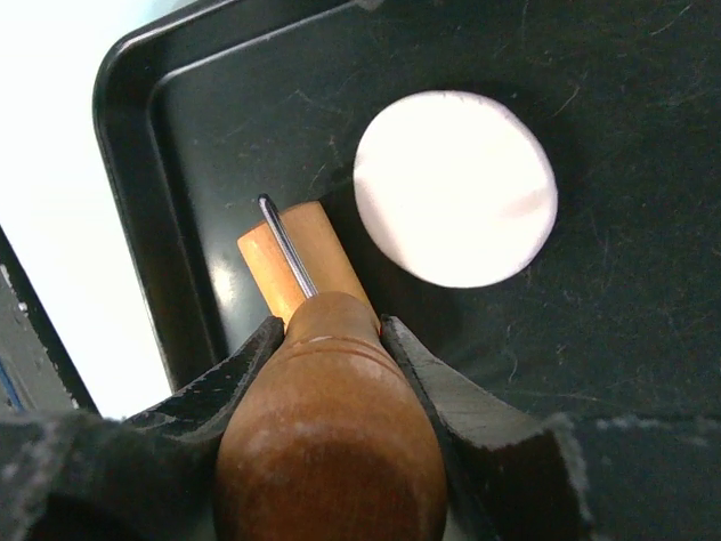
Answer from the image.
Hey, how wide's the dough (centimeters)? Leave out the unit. 8.0
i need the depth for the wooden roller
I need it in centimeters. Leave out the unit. 18.0
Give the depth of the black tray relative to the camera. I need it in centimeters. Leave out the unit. 17.9
